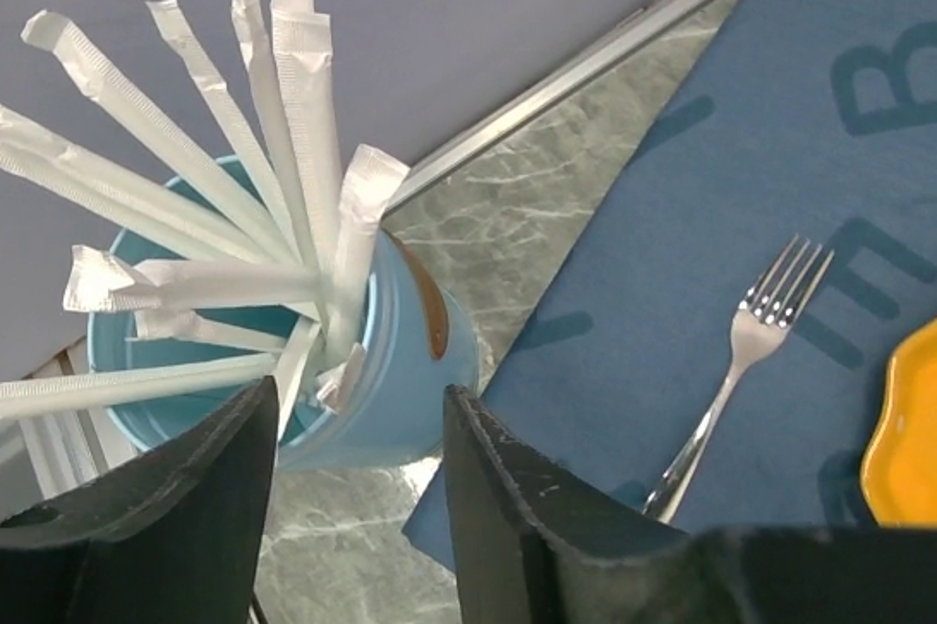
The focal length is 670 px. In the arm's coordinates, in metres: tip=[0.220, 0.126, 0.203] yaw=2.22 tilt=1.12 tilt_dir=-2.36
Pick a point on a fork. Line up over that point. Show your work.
Fork: at (778, 297)
Spot straight below the gripper: (480, 439)
Error right in the image ≈ 0.136 m
Error up in the image ≈ 0.062 m
Image right, in the arm's axes = (cos(yaw), sin(yaw)) = (cos(2.22), sin(2.22)) = (-0.605, 0.797)
Image up, in the arm's axes = (-sin(yaw), cos(yaw)) = (-0.797, -0.605)
Move = error right × image right + error up × image up = 0.136 × (-0.605, 0.797) + 0.062 × (-0.797, -0.605) = (-0.132, 0.071) m
Goal = tip + move = (0.220, 0.126) + (-0.132, 0.071) = (0.088, 0.197) m
Distance to move = √((-0.132)² + 0.071²) = 0.150 m
Already lined up (within 0.02 m)? 0.150 ≥ 0.02, so no
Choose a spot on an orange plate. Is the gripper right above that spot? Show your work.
Orange plate: at (900, 460)
Spot straight below the gripper: (480, 439)
Error right in the image ≈ 0.172 m
Error up in the image ≈ -0.009 m
Image right, in the arm's axes = (cos(yaw), sin(yaw)) = (cos(2.22), sin(2.22)) = (-0.605, 0.797)
Image up, in the arm's axes = (-sin(yaw), cos(yaw)) = (-0.797, -0.605)
Move = error right × image right + error up × image up = 0.172 × (-0.605, 0.797) + (-0.009) × (-0.797, -0.605) = (-0.097, 0.143) m
Goal = tip + move = (0.220, 0.126) + (-0.097, 0.143) = (0.123, 0.269) m
Distance to move = √((-0.097)² + 0.143²) = 0.173 m
Lined up (within 0.02 m)? 0.173 ≥ 0.02, so no
